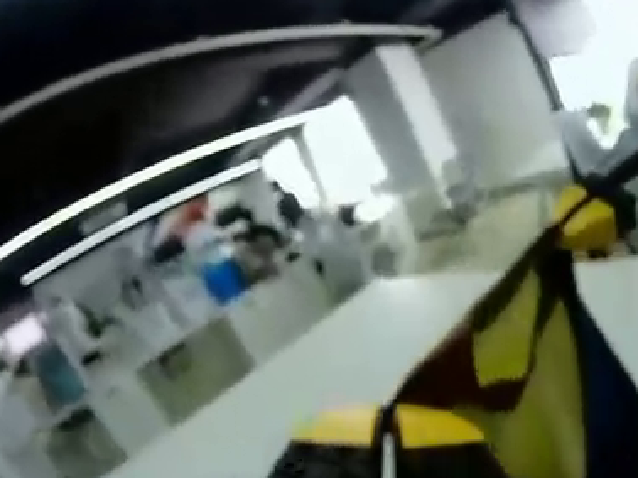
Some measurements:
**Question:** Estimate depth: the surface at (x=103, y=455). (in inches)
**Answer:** 98.7in, roughly.

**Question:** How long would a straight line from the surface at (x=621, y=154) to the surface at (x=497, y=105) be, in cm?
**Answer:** I get 464.0cm.

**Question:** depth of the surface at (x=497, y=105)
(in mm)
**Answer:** Around 4027mm.

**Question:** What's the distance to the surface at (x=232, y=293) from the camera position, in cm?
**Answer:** I'd estimate 254.7cm.

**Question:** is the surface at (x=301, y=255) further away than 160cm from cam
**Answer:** yep

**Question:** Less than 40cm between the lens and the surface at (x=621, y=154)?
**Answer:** yep

